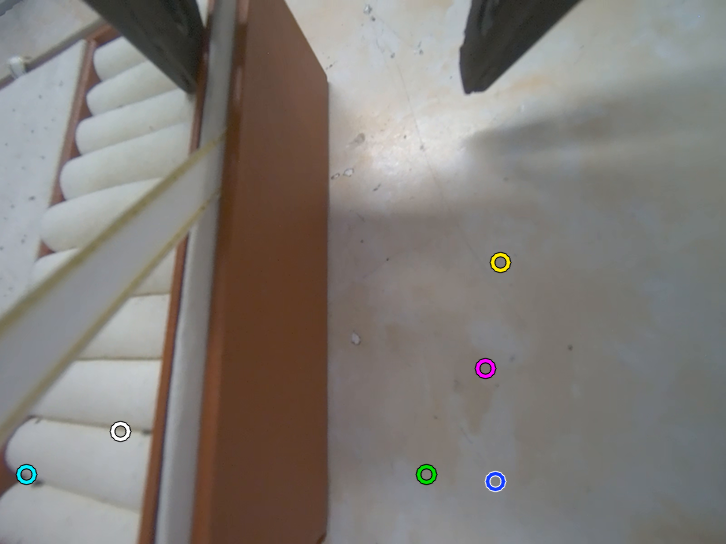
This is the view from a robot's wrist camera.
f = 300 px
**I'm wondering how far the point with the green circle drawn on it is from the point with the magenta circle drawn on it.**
~35 mm

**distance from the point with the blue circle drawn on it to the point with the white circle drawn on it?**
~97 mm

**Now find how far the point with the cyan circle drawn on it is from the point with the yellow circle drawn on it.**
~142 mm

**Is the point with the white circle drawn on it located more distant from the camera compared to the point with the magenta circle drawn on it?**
No

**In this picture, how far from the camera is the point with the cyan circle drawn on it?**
~76 mm

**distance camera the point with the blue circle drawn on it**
~89 mm

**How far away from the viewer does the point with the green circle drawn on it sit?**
~95 mm

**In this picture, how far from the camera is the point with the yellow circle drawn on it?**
~99 mm

